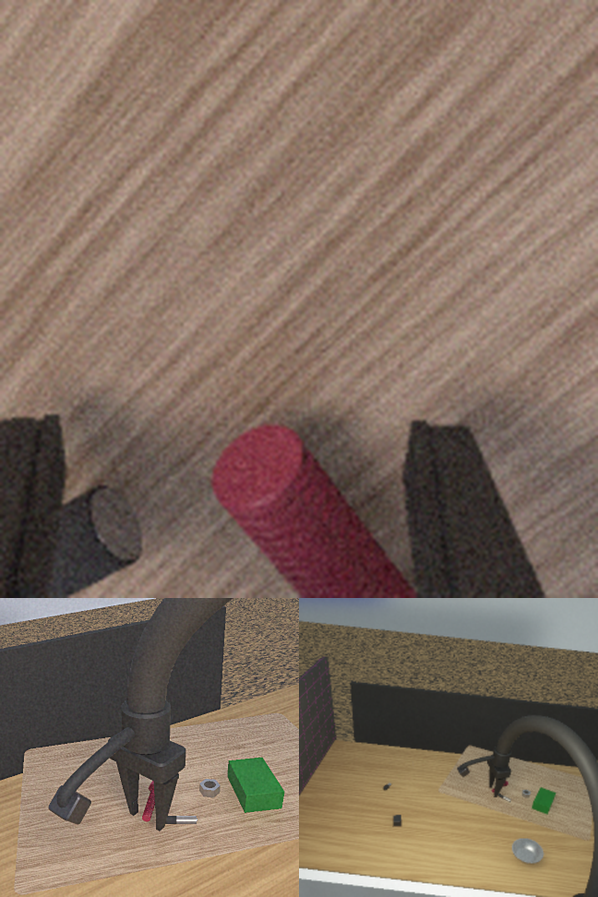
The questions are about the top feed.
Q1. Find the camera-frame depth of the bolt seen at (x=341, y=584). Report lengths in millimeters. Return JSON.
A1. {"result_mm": 148}

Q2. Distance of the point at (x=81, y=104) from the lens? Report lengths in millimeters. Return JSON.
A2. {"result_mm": 119}

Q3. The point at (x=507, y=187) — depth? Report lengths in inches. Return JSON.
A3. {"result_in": 5.1}

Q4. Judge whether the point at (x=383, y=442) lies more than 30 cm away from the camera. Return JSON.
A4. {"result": false}

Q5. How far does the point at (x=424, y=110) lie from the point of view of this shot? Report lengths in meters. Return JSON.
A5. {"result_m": 0.122}

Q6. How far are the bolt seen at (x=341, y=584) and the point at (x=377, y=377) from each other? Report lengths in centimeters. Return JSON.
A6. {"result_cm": 2.5}

